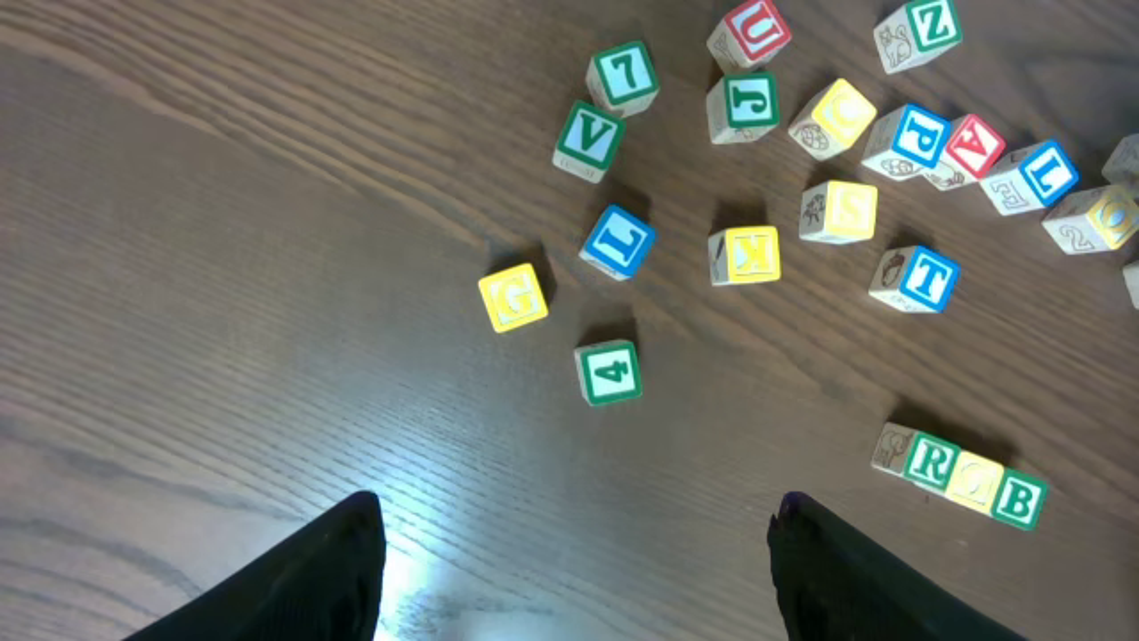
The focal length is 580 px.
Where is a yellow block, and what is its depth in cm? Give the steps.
Position in the image: (979, 472)
Endpoints: (965, 506), (984, 458)
Apparent size = sqrt((984 - 965)^2 + (506 - 458)^2) = 52 px
Actual size: about 3.0 cm
Depth = focal length * actual size / apparent size = 580 * 3.0 / 52 = 33.5 cm
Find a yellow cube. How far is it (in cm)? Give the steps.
Position in the image: (511, 296)
Endpoints: (504, 271), (523, 325)
Apparent size = sqrt((523 - 504)^2 + (325 - 271)^2) = 57 px
Actual size: about 3.0 cm
Depth = focal length * actual size / apparent size = 580 * 3.0 / 57 = 30.5 cm
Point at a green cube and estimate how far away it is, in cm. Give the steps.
Position in the image: (607, 364)
Endpoints: (578, 379), (638, 367)
Apparent size = sqrt((638 - 578)^2 + (379 - 367)^2) = 61 px
Actual size: about 3.3 cm
Depth = focal length * actual size / apparent size = 580 * 3.3 / 61 = 31.4 cm
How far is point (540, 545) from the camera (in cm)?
34.1
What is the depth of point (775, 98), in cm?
32.1
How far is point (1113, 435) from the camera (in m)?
0.378
